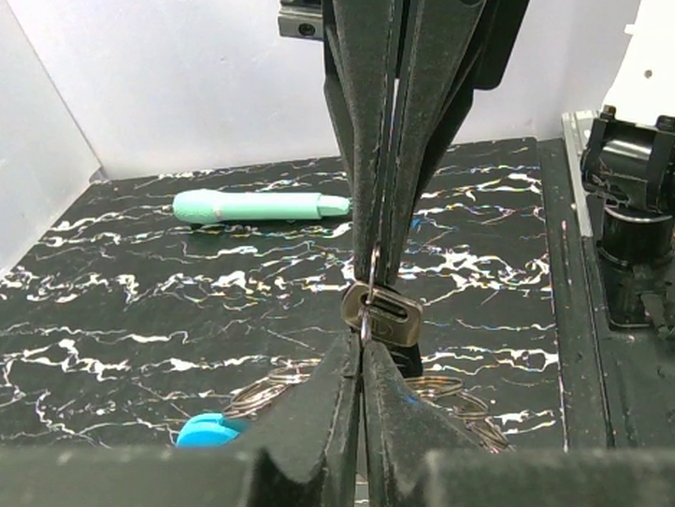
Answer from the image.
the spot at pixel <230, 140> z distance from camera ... 35.1 inches.
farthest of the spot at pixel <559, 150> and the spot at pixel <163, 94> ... The spot at pixel <163, 94>.
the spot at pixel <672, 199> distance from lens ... 17.4 inches.
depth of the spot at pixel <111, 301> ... 26.7 inches.
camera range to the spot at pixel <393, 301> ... 6.1 inches.
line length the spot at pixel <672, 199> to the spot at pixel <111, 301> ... 23.5 inches.
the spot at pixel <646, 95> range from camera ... 16.7 inches.
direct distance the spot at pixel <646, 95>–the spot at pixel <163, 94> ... 26.5 inches.
